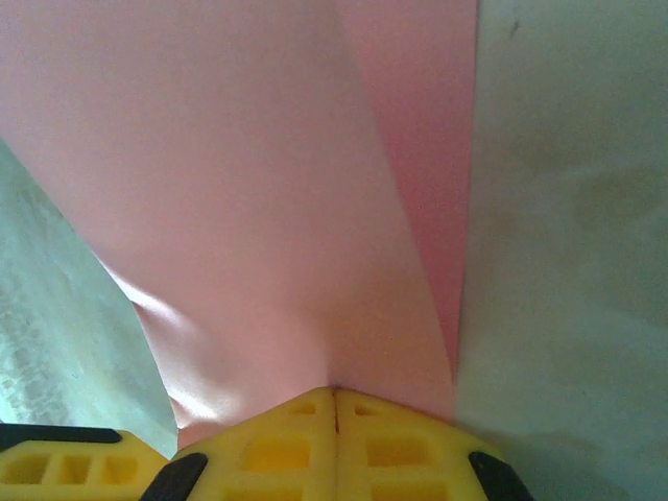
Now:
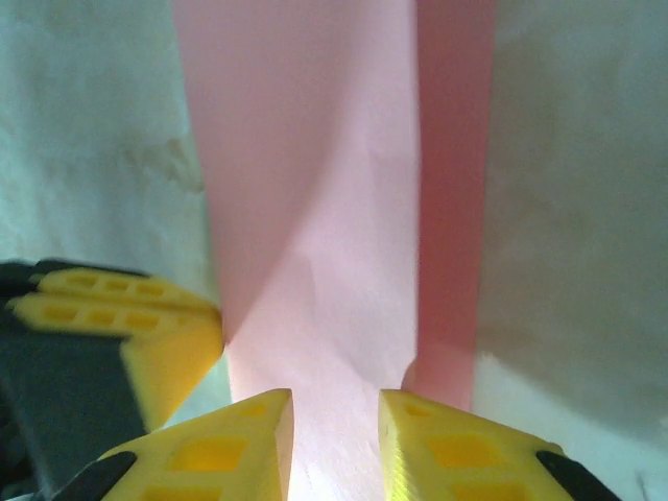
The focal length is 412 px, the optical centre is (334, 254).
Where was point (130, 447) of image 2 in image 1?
on the gripper
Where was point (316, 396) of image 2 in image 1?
hidden
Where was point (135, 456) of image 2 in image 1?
on the gripper
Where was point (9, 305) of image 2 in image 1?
out of view
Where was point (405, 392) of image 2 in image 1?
on the gripper
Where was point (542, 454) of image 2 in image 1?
on the gripper
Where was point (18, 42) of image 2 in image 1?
out of view
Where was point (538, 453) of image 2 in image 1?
on the gripper
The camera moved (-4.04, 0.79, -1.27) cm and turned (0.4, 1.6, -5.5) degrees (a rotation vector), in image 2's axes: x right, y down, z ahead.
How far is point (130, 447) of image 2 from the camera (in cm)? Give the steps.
In image 1: it moves with the camera, so can't triangulate
Depth by eye ≈ 6.5 cm
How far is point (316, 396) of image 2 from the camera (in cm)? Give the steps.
In image 1: hidden, so can't triangulate
Depth by eye ≈ 14.2 cm
